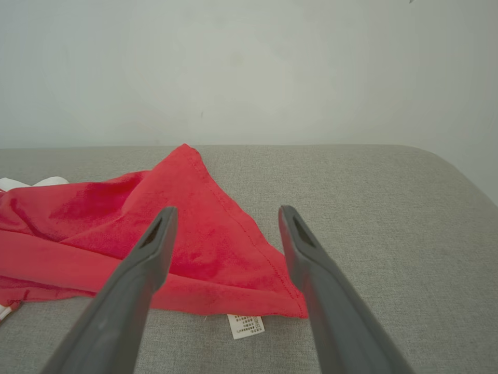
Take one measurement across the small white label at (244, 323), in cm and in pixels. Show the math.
Real size ≈ 2.4 cm
Opposite edges: (230, 327), (261, 319)
Size in pixels = sqrt((261 - 230)^2 + (327 - 319)^2) = 32 px
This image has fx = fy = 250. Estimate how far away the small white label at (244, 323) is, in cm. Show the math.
Depth = focal length * real size / size in pixels = 250 * 2.4 / 32 = 18.8 cm
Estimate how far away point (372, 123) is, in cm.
53.0
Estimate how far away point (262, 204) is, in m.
0.296
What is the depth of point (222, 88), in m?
0.511
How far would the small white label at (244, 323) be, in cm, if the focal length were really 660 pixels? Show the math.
Depth = focal length * real size / size in pixels = 660 * 2.4 / 32 = 49.5 cm
